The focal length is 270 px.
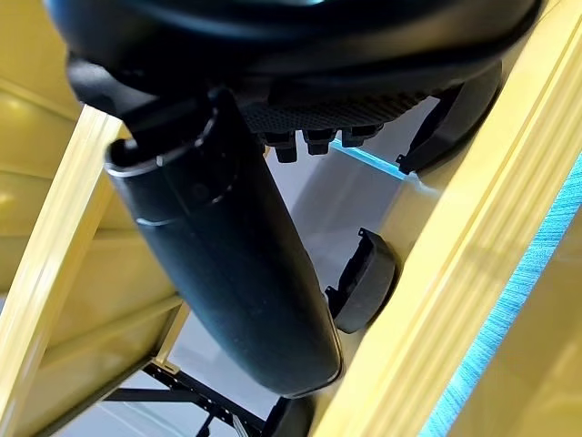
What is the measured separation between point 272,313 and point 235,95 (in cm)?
5.2

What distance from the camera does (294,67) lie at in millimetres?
50

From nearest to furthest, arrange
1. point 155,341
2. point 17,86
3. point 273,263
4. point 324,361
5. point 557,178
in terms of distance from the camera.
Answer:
1. point 273,263
2. point 324,361
3. point 557,178
4. point 17,86
5. point 155,341

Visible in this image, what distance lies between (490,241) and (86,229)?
426 mm

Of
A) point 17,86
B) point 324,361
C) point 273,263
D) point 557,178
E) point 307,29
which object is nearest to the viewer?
point 307,29

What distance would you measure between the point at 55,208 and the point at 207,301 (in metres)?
0.353

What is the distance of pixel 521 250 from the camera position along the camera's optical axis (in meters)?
0.240

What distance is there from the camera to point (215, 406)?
0.776 m

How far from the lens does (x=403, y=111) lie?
0.068m

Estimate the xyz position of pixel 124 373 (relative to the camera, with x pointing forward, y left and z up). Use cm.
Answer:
(68.1, 41.2, -36.3)

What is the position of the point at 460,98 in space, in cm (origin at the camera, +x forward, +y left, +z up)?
(35.3, -21.8, 16.4)

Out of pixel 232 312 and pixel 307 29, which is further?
pixel 232 312

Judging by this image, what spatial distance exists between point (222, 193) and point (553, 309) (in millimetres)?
874

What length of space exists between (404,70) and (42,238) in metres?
0.408

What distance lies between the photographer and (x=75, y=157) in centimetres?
31.3

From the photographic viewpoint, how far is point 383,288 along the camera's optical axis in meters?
0.356

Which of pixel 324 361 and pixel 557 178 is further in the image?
pixel 557 178

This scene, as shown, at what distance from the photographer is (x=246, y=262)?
0.206 feet

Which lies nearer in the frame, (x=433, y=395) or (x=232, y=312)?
(x=232, y=312)

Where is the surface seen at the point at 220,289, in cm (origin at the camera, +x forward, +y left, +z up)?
(6.6, 1.7, -1.5)

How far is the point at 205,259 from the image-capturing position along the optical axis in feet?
0.200

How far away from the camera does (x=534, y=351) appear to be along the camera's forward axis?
0.615 m

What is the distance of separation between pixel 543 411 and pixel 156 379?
0.905 metres
